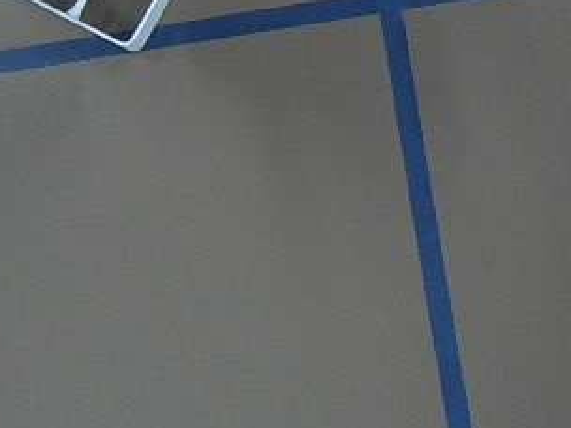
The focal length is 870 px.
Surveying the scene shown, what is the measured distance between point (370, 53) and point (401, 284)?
10.0cm

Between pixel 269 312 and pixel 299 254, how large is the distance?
1.09 inches

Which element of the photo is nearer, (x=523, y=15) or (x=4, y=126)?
(x=523, y=15)

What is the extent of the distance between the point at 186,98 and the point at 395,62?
0.09 meters

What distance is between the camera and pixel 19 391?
39.2cm

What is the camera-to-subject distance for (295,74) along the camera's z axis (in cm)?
37.7

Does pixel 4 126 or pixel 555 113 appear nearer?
pixel 555 113

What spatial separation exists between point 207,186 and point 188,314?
0.179 feet

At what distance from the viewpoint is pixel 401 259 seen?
373 mm

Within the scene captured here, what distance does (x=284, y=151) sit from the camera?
1.240 ft

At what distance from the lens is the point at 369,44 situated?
373mm

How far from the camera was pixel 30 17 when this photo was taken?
0.39 metres

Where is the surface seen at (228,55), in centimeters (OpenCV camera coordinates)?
(-2.5, -6.9, 38.0)

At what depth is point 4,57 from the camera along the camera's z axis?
1.280ft

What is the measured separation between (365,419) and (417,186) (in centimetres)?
10.1

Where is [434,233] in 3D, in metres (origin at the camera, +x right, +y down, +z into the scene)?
(0.064, 0.009, 0.371)

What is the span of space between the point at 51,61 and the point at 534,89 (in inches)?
8.22

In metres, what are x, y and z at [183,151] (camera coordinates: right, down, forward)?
(-0.044, -0.027, 0.383)

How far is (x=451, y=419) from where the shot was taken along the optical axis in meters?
0.37

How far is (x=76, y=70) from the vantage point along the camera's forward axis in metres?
0.39
